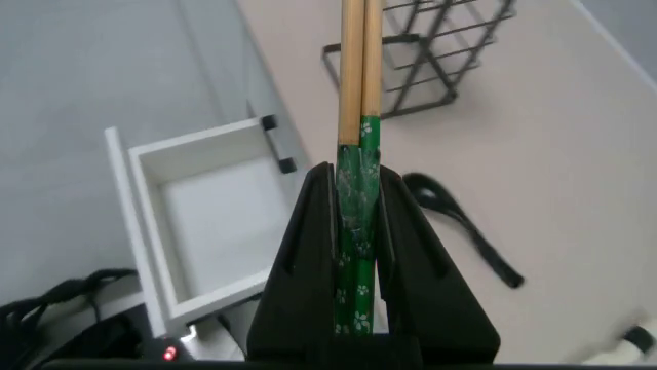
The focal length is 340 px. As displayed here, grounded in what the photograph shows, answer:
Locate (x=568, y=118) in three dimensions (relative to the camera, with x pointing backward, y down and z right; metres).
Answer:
(-0.530, -0.102, 0.386)

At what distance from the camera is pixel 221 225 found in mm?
715

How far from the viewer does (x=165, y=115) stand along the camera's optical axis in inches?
46.92

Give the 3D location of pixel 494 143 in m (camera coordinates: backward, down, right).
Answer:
(-0.462, -0.054, 0.233)

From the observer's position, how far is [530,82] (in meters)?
0.546

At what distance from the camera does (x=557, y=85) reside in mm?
563

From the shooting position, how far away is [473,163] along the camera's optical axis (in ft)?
1.427

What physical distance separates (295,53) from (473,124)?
0.264 meters

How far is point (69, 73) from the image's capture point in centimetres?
121.5

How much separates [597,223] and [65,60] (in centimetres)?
163.2

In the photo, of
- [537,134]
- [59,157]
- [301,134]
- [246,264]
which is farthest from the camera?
[59,157]

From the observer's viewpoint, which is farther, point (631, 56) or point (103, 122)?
point (103, 122)

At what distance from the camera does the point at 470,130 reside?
0.461 meters

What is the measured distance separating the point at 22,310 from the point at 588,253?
3.388ft

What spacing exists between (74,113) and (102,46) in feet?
0.999

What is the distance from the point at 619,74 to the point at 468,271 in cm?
45.8

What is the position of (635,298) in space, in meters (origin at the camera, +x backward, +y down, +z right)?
(-0.409, 0.143, 0.382)

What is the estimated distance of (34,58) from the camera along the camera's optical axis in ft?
4.021

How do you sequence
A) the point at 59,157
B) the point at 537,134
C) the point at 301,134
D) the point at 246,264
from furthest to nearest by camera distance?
1. the point at 59,157
2. the point at 246,264
3. the point at 537,134
4. the point at 301,134

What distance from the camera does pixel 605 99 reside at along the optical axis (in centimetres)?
56.5

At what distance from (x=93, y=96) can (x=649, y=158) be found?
1525mm

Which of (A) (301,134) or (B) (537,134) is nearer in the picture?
(A) (301,134)

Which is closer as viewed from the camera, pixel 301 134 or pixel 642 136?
pixel 301 134
